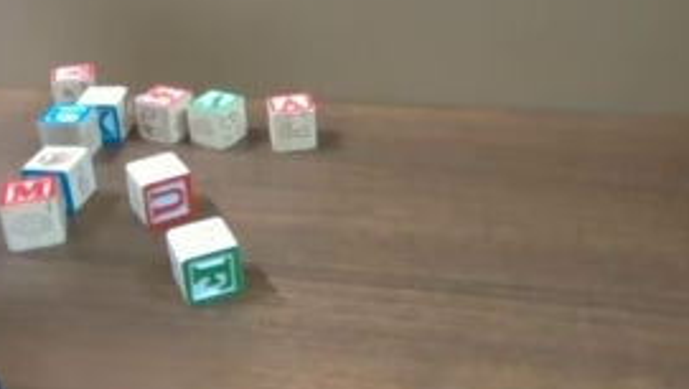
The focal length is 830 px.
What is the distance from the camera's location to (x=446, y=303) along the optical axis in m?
0.42

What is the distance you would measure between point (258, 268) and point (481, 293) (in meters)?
0.12

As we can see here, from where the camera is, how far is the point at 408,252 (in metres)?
0.46

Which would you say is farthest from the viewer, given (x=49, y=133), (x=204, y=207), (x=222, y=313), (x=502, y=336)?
(x=49, y=133)

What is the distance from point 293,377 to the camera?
380 millimetres

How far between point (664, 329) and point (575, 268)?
61mm

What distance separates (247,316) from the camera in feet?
1.37

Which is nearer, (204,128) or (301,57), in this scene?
(204,128)

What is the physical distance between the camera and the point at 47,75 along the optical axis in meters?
0.68

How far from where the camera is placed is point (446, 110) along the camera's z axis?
62.1 cm

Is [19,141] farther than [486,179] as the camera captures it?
Yes

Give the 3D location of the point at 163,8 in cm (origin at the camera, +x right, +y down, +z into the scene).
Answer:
(-13.7, -14.3, 63.5)

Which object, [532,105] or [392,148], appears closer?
[392,148]

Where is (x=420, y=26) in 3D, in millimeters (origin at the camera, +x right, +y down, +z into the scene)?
(57, -125, 604)

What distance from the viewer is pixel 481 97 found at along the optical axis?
0.62m

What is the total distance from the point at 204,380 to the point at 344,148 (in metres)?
0.23

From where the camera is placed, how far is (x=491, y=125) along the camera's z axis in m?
0.60

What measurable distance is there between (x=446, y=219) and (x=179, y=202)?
0.16 m

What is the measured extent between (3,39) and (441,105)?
1.165 feet

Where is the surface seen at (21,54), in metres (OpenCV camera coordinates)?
(-0.259, -0.114, 0.679)

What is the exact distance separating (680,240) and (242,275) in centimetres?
24.4

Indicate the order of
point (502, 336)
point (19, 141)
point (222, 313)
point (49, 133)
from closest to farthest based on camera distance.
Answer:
point (502, 336)
point (222, 313)
point (49, 133)
point (19, 141)

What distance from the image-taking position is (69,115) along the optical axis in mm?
562
